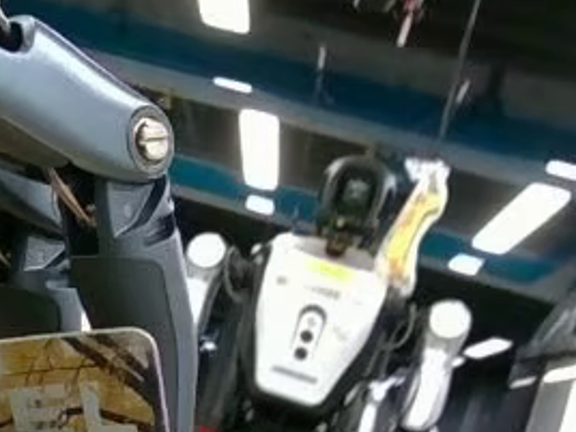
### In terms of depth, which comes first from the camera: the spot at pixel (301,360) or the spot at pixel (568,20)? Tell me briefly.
The spot at pixel (301,360) is closer.

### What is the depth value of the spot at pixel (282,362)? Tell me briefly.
Depth: 203 centimetres.

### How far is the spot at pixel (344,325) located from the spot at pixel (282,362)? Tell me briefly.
Around 15 centimetres, point to point.

